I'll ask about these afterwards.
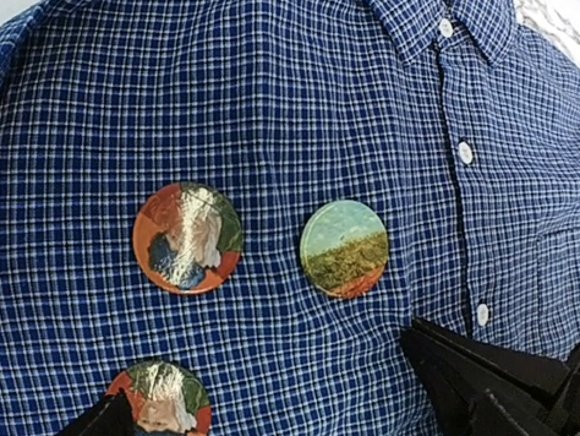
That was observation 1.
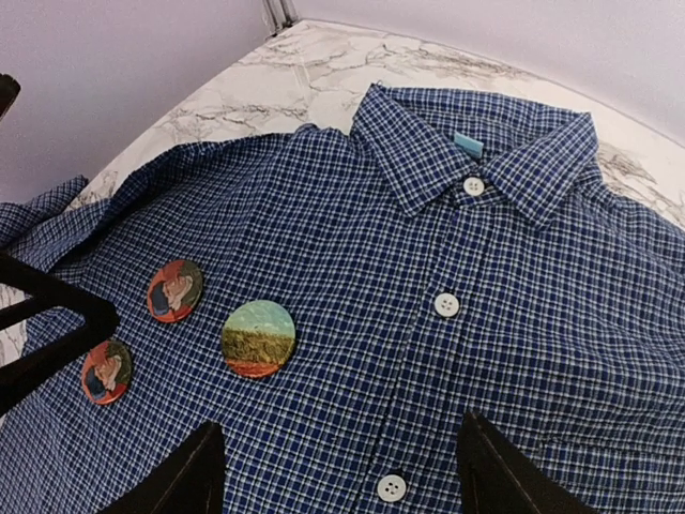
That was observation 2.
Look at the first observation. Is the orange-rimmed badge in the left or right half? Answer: Left
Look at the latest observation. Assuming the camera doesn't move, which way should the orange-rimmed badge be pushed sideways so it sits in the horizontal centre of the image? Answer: Right
